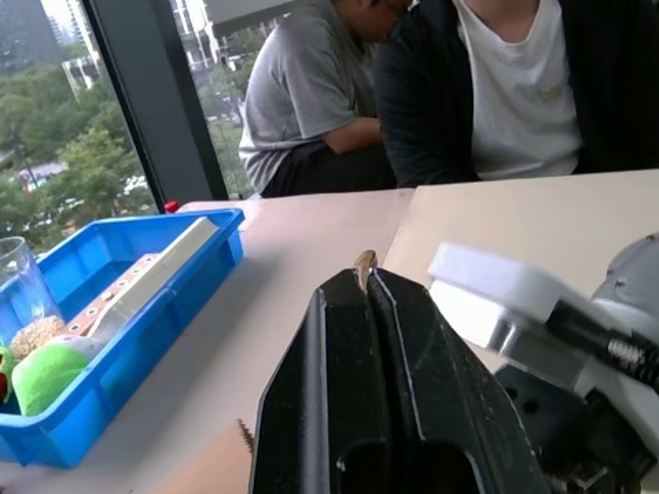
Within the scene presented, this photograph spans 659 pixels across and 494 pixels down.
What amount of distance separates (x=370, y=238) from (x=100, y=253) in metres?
0.35

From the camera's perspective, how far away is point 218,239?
58.8 centimetres

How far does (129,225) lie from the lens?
27.36 inches

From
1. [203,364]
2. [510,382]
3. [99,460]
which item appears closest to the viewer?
[510,382]

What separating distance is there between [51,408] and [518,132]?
2.586 ft

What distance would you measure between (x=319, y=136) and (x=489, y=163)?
0.46m

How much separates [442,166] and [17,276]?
0.66 m

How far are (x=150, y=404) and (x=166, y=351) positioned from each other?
0.07 meters

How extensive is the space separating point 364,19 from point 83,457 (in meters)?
1.03

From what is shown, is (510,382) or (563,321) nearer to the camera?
(563,321)

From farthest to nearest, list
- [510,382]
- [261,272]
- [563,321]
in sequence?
[261,272] → [510,382] → [563,321]

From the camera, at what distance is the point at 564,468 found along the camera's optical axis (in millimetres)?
172

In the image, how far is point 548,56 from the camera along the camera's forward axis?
86.1cm

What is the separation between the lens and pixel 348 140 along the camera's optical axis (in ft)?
4.13

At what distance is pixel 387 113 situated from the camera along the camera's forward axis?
919 mm

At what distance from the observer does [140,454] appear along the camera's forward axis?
403 mm

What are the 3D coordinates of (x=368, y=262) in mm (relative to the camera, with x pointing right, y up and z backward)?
(9, -4, -122)

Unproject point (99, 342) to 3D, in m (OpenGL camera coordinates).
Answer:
(-0.198, -0.083, -0.462)

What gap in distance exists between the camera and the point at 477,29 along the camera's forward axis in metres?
0.86

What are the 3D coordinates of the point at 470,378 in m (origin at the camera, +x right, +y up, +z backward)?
(0.017, -0.016, -0.068)

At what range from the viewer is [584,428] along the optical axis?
0.17 m

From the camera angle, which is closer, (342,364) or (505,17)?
(342,364)
